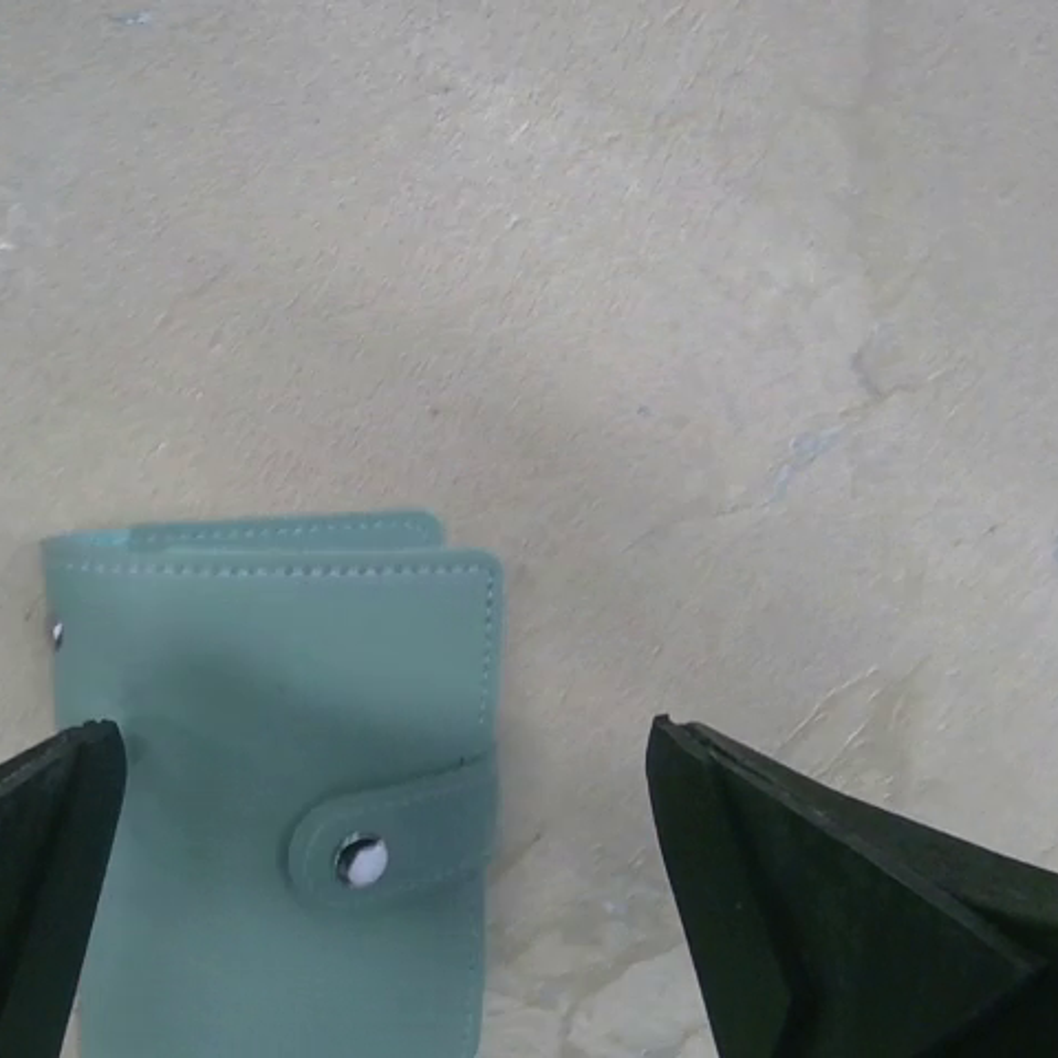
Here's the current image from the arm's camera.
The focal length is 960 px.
the snap strap at pixel 391,843 depth from viewpoint: 7 in.
depth at the grey-green cover at pixel 281,640: 6 in.
